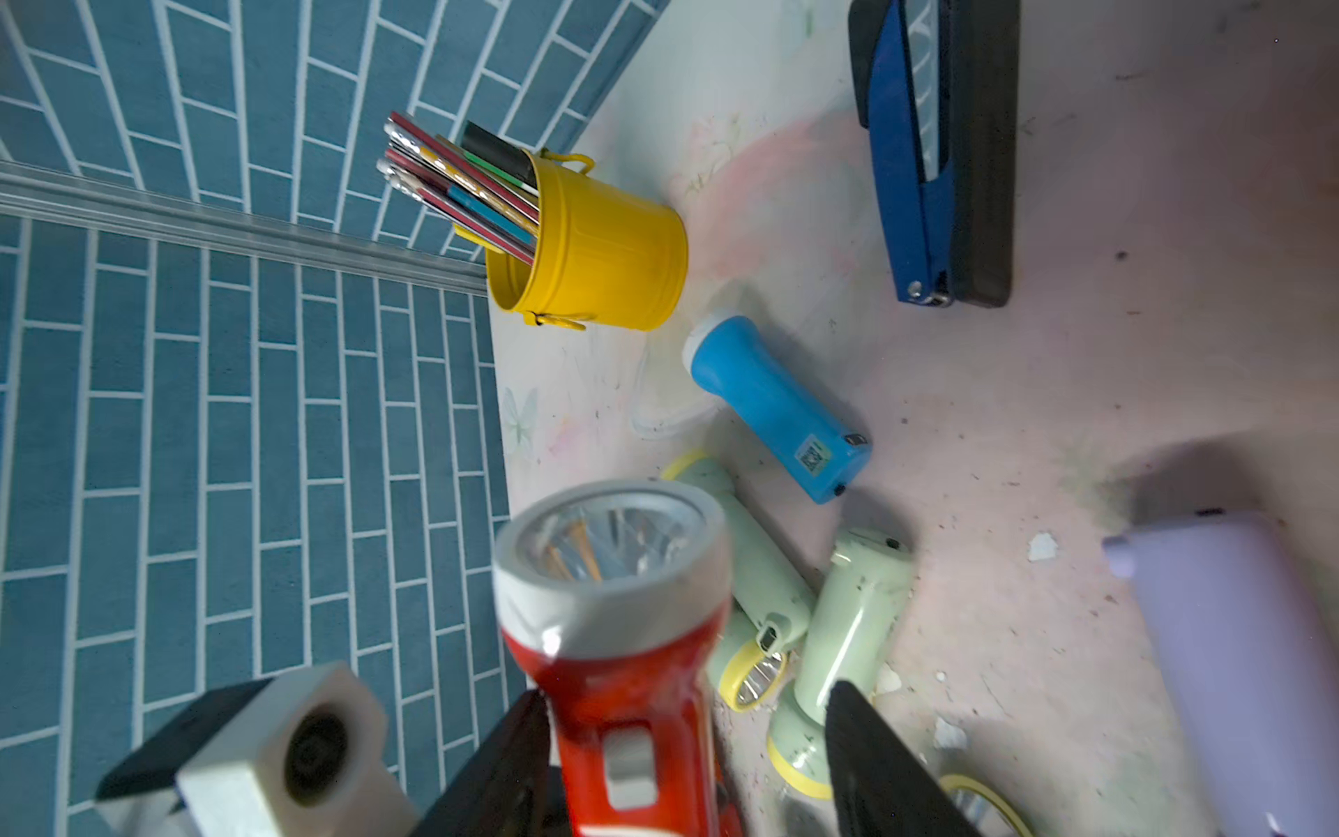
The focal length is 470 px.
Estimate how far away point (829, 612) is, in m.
0.23
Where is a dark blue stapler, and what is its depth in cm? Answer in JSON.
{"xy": [935, 152], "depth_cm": 19.2}
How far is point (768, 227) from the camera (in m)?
0.30
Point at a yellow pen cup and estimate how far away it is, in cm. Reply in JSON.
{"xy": [602, 253], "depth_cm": 31.1}
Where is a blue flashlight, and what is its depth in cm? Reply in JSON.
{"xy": [775, 413], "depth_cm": 25.4}
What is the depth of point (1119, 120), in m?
0.17
